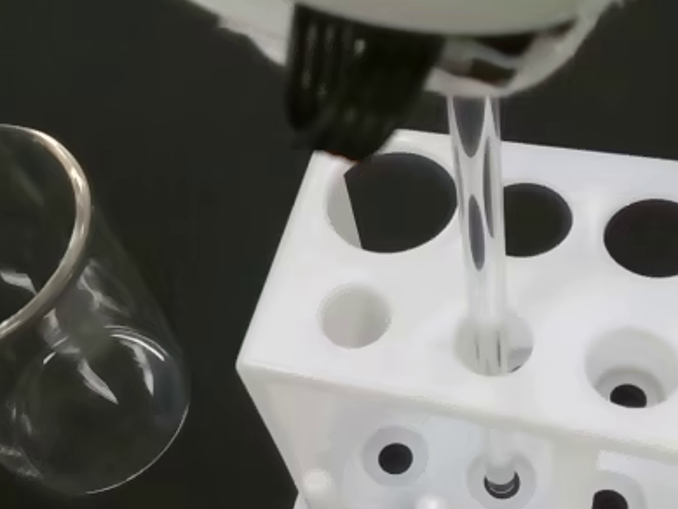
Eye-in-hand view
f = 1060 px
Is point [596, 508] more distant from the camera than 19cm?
yes
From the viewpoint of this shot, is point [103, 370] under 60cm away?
yes
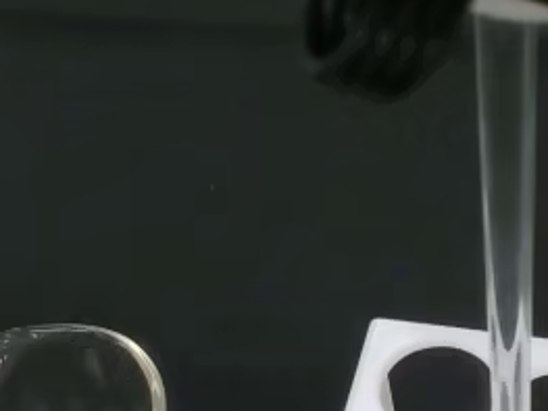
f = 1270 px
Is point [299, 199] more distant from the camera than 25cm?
yes
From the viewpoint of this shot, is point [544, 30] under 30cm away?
no
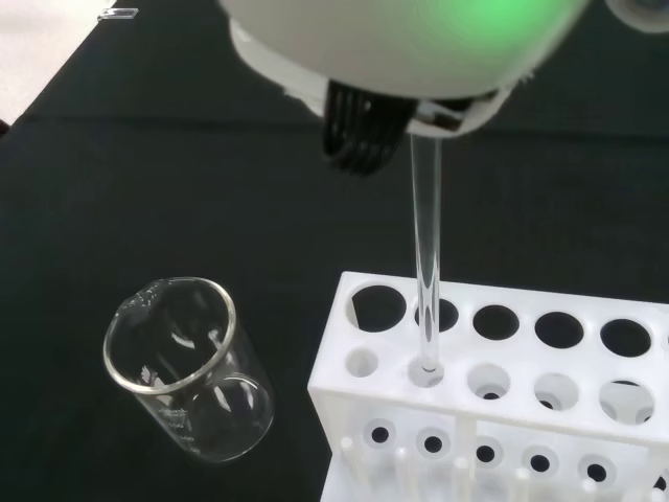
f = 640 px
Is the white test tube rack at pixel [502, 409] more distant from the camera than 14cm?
yes
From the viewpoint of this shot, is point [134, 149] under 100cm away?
yes
